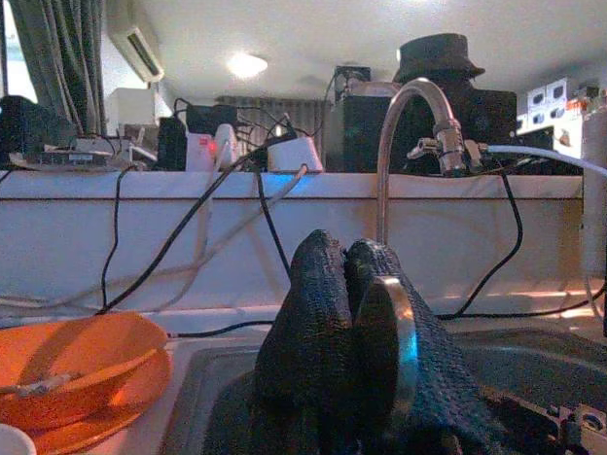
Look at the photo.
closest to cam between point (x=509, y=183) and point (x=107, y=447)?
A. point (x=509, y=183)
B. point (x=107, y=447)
B
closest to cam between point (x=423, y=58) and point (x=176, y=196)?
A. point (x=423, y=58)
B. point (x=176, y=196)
B
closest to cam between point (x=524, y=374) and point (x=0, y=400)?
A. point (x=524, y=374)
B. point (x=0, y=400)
B
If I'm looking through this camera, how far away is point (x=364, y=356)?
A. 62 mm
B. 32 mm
A
